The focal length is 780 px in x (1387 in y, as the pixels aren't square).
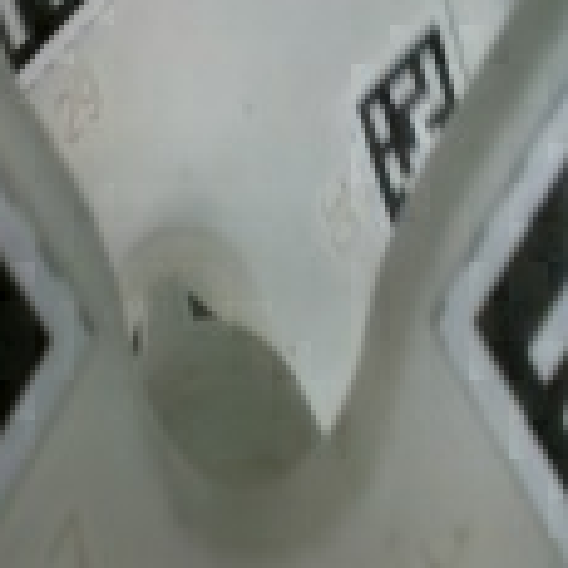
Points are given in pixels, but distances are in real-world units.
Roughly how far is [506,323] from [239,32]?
0.116m

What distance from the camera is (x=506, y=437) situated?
0.218 ft

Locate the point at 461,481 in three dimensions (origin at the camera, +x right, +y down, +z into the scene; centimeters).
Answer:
(1.5, 0.9, 6.7)

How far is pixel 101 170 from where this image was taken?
0.556 ft

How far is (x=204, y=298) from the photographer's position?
0.564 feet

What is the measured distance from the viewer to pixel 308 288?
0.600ft

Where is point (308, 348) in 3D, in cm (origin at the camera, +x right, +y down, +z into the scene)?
(0.6, 0.9, 18.4)

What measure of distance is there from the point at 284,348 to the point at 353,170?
2.8 centimetres

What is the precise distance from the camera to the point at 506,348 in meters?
0.065

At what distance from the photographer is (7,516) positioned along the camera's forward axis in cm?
6.3

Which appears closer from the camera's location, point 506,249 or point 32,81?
point 506,249

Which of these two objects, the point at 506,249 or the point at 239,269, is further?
the point at 239,269

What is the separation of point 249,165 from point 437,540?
0.114 m

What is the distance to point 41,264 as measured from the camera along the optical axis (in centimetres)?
6.1

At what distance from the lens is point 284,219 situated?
7.08 inches

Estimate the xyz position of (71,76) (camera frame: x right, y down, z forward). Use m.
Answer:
(-0.046, -0.025, 0.166)

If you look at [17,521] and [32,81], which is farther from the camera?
[32,81]

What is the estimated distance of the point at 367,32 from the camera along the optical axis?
0.179m

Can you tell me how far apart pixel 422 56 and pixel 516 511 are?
0.122 meters
